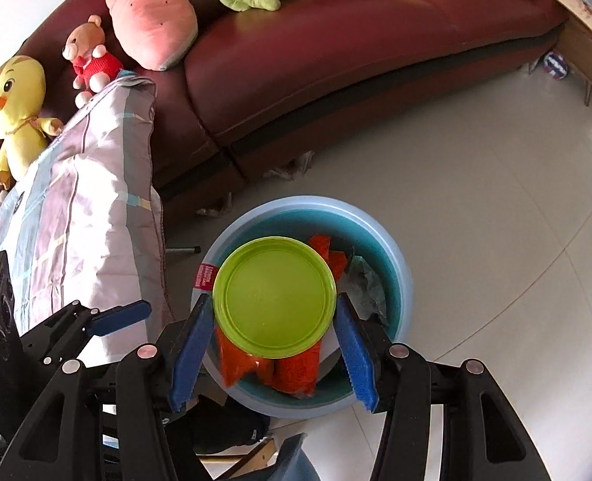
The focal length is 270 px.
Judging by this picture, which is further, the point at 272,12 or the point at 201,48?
the point at 201,48

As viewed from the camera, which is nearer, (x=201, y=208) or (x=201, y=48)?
(x=201, y=48)

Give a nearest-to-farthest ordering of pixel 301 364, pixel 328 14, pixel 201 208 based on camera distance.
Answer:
pixel 301 364
pixel 328 14
pixel 201 208

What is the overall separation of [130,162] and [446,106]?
976 mm

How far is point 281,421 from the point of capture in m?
0.571

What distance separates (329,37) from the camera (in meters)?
0.462

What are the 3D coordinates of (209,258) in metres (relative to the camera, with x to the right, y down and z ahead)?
(-0.097, 0.021, 0.296)

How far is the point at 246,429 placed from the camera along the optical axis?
1.581ft

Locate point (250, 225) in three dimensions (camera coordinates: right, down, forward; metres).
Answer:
(-0.052, -0.018, 0.307)

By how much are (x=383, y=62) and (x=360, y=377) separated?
64.6 cm

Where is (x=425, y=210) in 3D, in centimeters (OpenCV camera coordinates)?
(35.9, -8.1, 68.6)

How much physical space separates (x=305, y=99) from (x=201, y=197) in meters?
0.386

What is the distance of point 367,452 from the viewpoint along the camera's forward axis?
489 millimetres

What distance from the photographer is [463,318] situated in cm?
56.2

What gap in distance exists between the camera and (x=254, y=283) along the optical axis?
4.63 inches

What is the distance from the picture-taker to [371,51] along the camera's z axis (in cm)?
47.6

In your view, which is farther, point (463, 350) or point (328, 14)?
point (463, 350)

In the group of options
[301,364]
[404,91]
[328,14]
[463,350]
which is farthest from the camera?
[404,91]

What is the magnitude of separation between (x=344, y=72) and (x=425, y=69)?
27.3 cm

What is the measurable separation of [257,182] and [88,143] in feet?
1.762

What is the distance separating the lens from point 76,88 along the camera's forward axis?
23.68 inches

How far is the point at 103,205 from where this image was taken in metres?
0.289

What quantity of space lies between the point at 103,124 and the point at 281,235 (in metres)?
0.393
